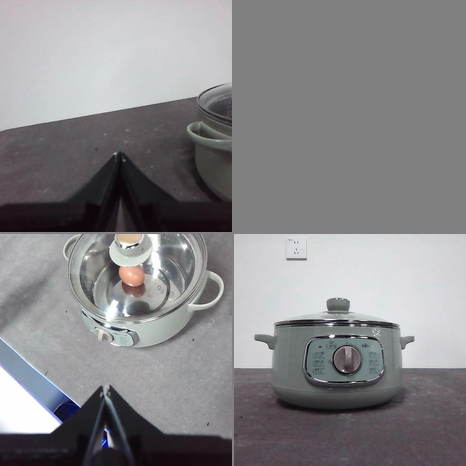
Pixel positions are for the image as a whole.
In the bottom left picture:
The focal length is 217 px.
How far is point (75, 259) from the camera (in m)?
0.421
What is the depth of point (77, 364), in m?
0.490
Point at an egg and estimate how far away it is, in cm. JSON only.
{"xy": [132, 276], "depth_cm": 42.1}
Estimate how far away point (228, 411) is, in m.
0.403
